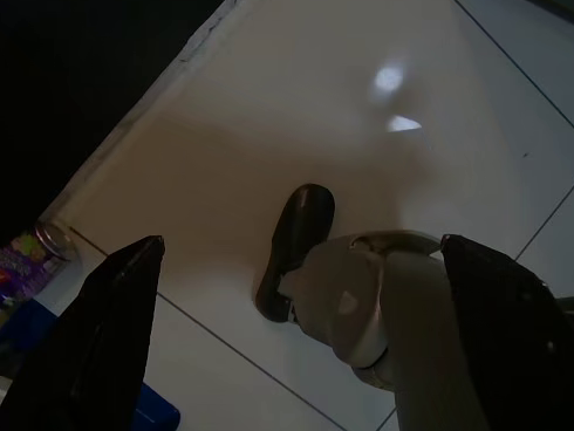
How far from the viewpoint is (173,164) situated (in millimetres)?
616

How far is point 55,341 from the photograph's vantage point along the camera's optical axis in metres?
0.075

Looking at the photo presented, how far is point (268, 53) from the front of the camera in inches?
24.26

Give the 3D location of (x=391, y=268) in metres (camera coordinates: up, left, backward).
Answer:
(-0.029, -0.058, -0.265)

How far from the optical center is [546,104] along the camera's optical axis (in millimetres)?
706

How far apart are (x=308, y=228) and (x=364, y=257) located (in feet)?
1.098

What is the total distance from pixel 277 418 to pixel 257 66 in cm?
49.8

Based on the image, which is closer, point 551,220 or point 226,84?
point 226,84

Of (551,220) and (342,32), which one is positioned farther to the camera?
(551,220)

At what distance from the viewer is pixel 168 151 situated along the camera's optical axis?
61.2cm

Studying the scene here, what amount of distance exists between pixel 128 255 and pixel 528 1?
2.475ft

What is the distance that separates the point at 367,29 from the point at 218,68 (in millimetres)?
205

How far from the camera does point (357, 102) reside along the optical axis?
25.42 inches

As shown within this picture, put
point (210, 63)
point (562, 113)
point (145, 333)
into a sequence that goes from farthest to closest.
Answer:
1. point (562, 113)
2. point (210, 63)
3. point (145, 333)

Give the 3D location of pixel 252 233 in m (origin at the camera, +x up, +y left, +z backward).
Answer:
(-0.025, 0.047, -0.646)

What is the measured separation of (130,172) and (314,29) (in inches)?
11.94

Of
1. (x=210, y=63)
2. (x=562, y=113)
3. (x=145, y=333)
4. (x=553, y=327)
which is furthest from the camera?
(x=562, y=113)

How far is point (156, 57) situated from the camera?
1.897 feet

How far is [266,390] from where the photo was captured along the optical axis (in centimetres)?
68.7

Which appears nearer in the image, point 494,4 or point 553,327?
point 553,327

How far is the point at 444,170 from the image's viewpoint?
2.255 ft

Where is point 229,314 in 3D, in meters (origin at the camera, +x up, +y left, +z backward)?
(-0.136, 0.080, -0.656)

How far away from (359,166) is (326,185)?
0.174ft
